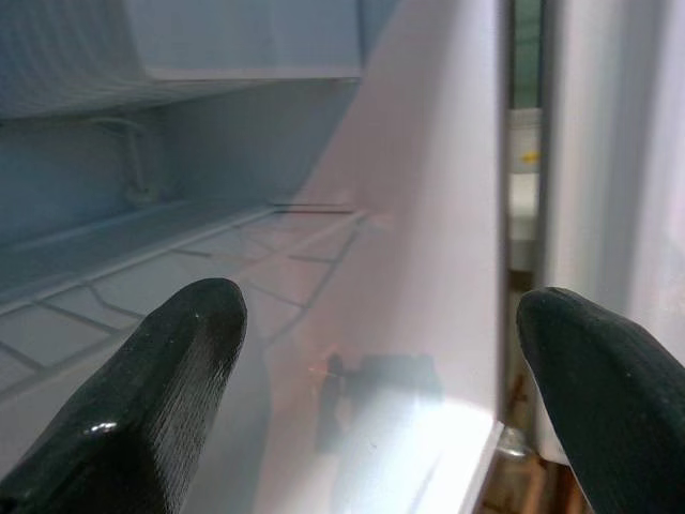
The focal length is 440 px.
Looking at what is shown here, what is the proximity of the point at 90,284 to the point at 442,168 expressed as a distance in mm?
248

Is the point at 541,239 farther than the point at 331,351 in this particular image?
No

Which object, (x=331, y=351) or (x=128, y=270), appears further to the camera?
(x=331, y=351)

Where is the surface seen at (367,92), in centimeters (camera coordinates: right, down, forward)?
(1.8, -12.4, 32.5)

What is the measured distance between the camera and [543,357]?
9.2 cm

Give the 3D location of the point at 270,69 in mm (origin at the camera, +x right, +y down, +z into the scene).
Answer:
(-40, -103, 236)

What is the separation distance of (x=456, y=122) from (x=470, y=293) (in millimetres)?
132

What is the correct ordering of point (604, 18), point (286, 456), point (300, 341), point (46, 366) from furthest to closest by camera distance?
point (300, 341) → point (286, 456) → point (604, 18) → point (46, 366)

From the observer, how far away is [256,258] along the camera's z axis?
14.37 inches

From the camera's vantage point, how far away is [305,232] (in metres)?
0.399

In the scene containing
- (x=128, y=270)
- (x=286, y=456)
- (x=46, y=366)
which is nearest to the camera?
(x=46, y=366)

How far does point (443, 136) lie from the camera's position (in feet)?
1.017

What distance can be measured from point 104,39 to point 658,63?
280 millimetres

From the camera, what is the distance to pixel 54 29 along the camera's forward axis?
0.209 metres

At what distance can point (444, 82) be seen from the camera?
0.297m

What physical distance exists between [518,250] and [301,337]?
0.219m

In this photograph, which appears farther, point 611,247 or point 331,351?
point 331,351

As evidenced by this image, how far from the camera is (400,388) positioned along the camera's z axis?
0.405m

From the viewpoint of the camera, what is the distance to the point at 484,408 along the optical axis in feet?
1.221

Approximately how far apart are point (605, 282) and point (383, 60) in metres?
0.216

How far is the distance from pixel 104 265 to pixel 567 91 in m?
0.313

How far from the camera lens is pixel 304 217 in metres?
0.396

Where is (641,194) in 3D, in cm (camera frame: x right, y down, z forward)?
(18.1, -3.9, 26.2)
